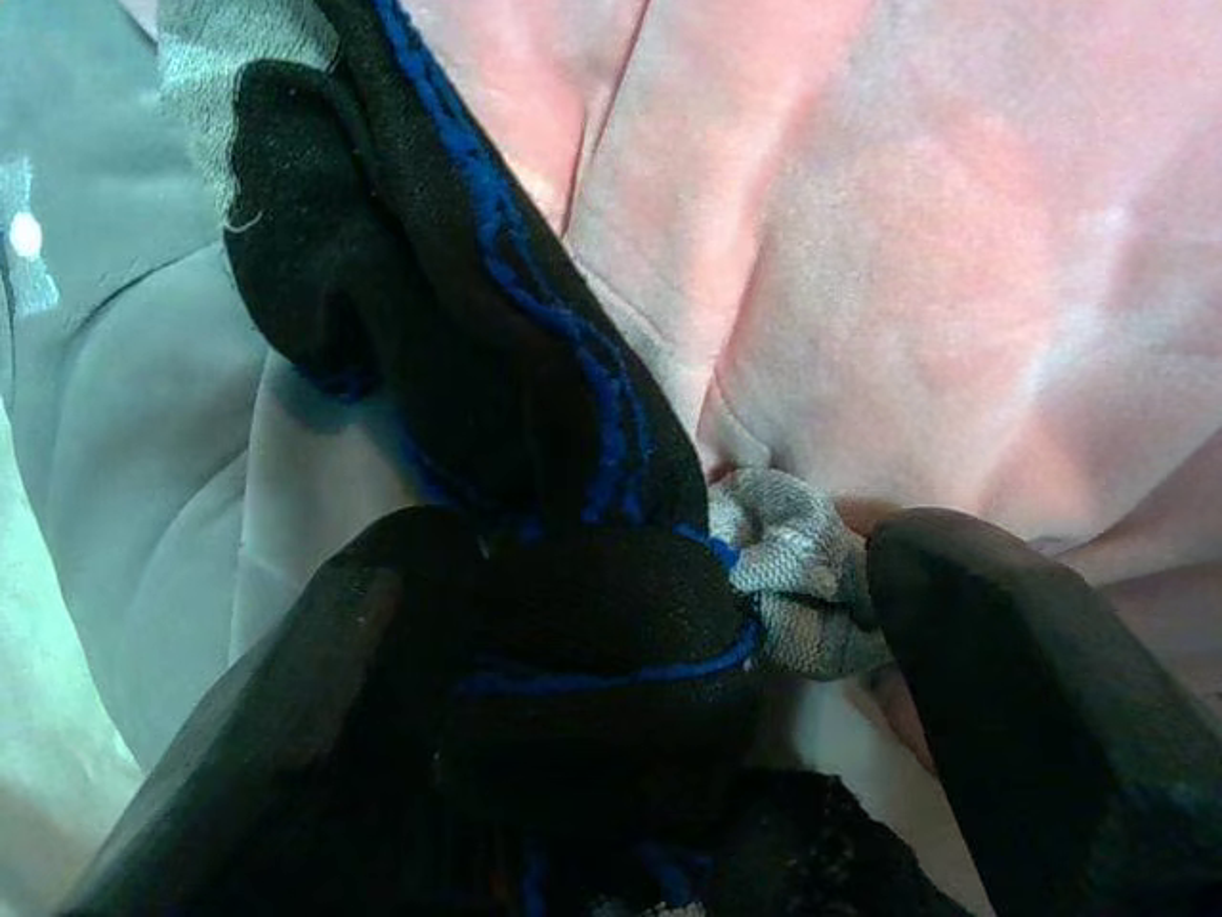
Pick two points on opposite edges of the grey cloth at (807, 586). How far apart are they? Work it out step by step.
True span ≈ 3.1 cm
Opposite edges: (758, 468), (845, 676)
Span in the image = sqrt((845 - 758)^2 + (676 - 468)^2) = 225 px
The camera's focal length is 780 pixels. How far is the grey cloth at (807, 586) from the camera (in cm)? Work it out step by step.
Depth = focal length * true span / span in the image = 780 * 3.1 / 225 = 10.7 cm
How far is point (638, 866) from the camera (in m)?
0.09
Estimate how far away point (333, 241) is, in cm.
10.7
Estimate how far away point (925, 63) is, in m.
0.09
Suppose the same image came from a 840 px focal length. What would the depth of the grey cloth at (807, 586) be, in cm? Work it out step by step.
Depth = focal length * true span / span in the image = 840 * 3.1 / 225 = 11.6 cm
